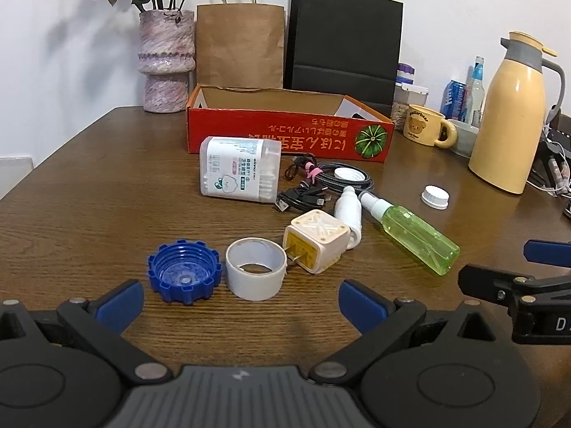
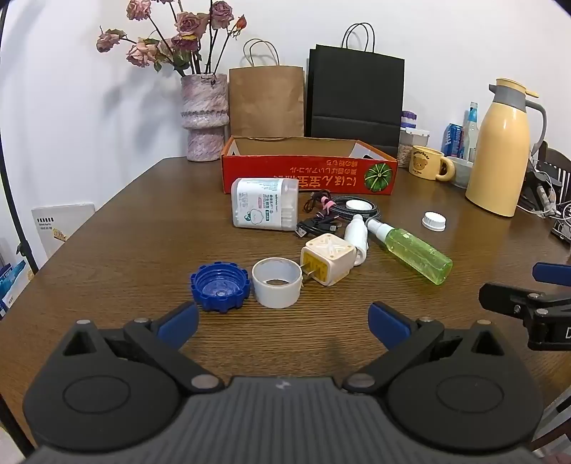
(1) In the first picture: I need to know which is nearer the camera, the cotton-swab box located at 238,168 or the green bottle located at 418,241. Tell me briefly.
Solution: the green bottle
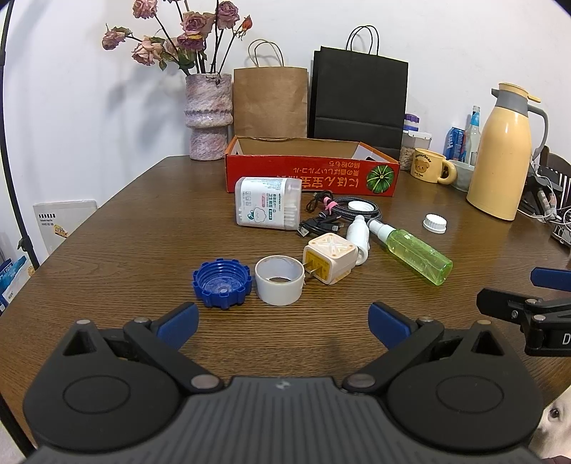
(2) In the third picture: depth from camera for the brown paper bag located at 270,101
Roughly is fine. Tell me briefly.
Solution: Estimated at 0.66m.
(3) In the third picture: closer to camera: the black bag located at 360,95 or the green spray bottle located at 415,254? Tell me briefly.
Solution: The green spray bottle, I think.
